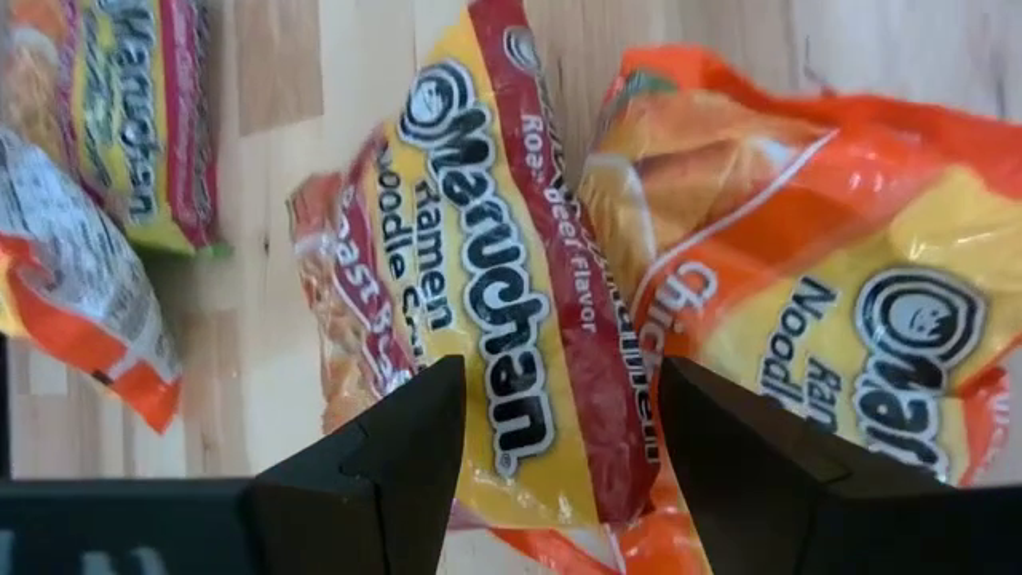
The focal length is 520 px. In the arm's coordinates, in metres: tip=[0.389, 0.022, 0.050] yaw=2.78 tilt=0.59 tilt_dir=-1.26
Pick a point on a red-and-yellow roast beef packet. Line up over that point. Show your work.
Red-and-yellow roast beef packet: at (511, 273)
Spot straight below the gripper: (567, 378)
Gap right in the image ≈ -0.008 m
Gap up in the image ≈ 0.022 m
Image right, in the arm's axes = (cos(yaw), sin(yaw)) = (cos(2.78), sin(2.78)) = (-0.935, 0.354)
Image up, in the arm's axes = (-sin(yaw), cos(yaw)) = (-0.354, -0.935)
Move = gap right · image right + gap up · image up = -0.008 · (-0.935, 0.354) + 0.022 · (-0.354, -0.935) = (0.000, -0.023) m
New position = tip + move = (0.389, 0.022) + (0.000, -0.023) = (0.389, -0.001) m
Length of the move = √(0.000² + (-0.023)²) = 0.023 m
Already lined up (within 0.02 m)? 0.023 ≥ 0.02, so no
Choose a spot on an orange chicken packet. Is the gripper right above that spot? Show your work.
Orange chicken packet: at (815, 273)
Spot straight below the gripper: (567, 378)
Gap right in the image ≈ 0.049 m
Gap up in the image ≈ 0.022 m
Image right, in the arm's axes = (cos(yaw), sin(yaw)) = (cos(2.78), sin(2.78)) = (-0.935, 0.354)
Image up, in the arm's axes = (-sin(yaw), cos(yaw)) = (-0.354, -0.935)
Move = gap right · image right + gap up · image up = 0.049 · (-0.935, 0.354) + 0.022 · (-0.354, -0.935) = (-0.054, -0.003) m
New position = tip + move = (0.389, 0.022) + (-0.054, -0.003) = (0.335, 0.019) m
Length of the move = √((-0.054)² + (-0.003)²) = 0.054 m
Lined up (within 0.02 m)? 0.054 ≥ 0.02, so no
